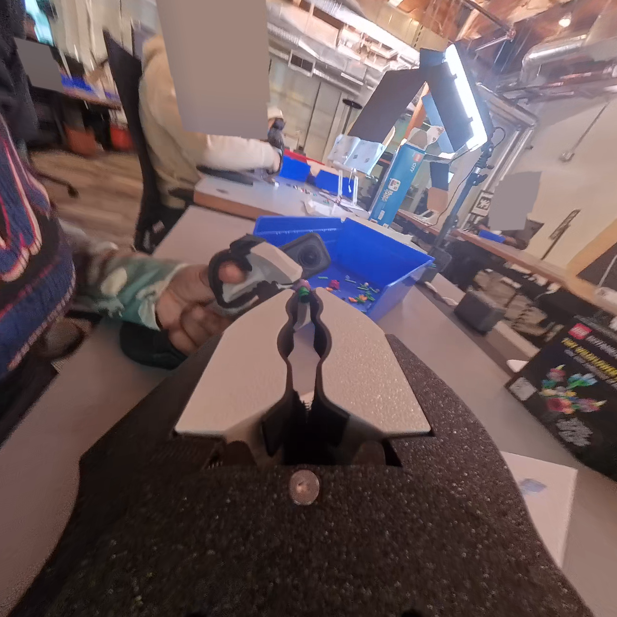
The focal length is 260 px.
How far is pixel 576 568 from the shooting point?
0.649 feet

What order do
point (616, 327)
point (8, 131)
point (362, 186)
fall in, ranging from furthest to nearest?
1. point (362, 186)
2. point (616, 327)
3. point (8, 131)

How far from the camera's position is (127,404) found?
20.0 centimetres

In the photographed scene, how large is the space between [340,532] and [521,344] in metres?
0.674

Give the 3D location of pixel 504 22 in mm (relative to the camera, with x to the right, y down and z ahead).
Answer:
(2506, -3652, 3307)

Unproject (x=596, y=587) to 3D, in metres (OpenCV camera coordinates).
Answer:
(0.212, 0.206, 0.190)

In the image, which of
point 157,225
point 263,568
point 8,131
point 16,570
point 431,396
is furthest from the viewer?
point 157,225

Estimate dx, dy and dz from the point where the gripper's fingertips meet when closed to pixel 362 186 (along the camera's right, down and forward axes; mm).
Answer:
(881, -1988, 4081)

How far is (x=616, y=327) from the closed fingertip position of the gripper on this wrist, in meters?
0.512

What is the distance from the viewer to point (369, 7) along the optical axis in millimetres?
3385

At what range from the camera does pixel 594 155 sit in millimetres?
3687

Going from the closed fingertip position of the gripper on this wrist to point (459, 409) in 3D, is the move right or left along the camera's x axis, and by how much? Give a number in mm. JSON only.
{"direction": "right", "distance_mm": 42}

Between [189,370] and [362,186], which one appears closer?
[189,370]

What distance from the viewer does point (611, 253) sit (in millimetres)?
384

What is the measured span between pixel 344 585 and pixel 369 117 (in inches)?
59.64

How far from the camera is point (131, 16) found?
4.442 meters

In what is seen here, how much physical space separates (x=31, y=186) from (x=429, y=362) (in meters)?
0.451

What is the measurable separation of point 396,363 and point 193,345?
174 millimetres

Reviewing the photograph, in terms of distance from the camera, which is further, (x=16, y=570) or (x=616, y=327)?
(x=616, y=327)

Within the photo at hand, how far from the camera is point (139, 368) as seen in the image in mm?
228

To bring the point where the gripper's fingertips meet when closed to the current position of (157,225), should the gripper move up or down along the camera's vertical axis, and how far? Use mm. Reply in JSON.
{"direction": "up", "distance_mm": 327}

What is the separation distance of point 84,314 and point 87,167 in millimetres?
3918

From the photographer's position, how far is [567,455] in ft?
0.989

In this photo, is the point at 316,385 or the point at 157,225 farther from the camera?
the point at 157,225

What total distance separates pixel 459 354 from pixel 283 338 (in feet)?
1.398

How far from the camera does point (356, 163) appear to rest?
1181 millimetres

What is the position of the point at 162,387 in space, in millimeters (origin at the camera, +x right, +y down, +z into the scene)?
(-42, 23, 74)
